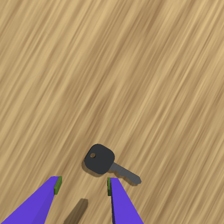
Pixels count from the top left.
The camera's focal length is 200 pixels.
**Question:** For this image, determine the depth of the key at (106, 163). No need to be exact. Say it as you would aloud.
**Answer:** fifteen centimetres

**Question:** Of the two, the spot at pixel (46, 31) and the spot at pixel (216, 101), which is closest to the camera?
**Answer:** the spot at pixel (46, 31)

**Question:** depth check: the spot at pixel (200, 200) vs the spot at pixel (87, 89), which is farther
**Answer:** the spot at pixel (200, 200)

